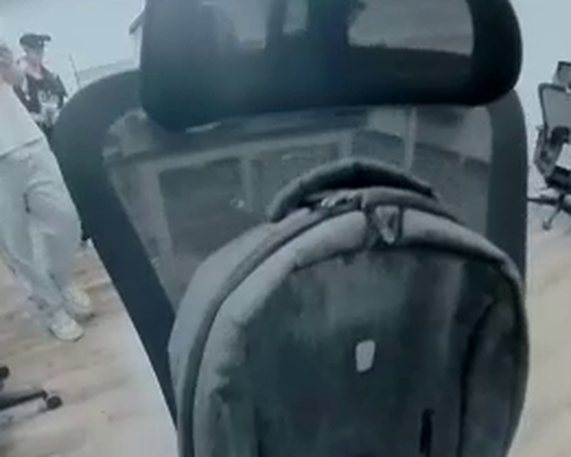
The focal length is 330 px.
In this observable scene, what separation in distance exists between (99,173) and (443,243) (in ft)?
0.91

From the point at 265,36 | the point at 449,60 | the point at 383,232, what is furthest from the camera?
the point at 449,60

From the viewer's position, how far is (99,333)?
134.6 centimetres

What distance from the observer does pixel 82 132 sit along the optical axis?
27.0cm

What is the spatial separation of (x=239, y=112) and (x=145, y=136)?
0.09 m

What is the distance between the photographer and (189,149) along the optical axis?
29.3 centimetres

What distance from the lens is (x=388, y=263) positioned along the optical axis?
0.22 metres

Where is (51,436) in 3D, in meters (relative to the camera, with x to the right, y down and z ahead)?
(-0.813, 0.715, 0.813)

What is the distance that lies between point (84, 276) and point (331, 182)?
209.6 centimetres

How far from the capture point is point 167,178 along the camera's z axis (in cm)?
28.9

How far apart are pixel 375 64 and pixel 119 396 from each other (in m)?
1.25

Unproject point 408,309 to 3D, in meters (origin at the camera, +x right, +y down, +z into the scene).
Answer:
(0.086, 0.052, 0.227)

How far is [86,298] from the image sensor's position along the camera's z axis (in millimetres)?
1506

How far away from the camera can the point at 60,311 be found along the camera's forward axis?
131.7cm

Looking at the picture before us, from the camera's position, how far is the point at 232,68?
257 millimetres

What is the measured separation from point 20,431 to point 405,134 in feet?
4.72

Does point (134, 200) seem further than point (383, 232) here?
Yes

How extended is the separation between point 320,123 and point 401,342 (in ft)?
0.69

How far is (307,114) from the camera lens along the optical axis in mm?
316

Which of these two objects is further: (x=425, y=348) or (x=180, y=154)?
(x=180, y=154)

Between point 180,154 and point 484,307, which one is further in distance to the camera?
point 180,154

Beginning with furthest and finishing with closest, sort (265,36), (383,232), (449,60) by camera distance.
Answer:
1. (449,60)
2. (265,36)
3. (383,232)

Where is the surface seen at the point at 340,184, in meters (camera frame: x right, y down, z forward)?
(0.037, -0.030, 0.238)
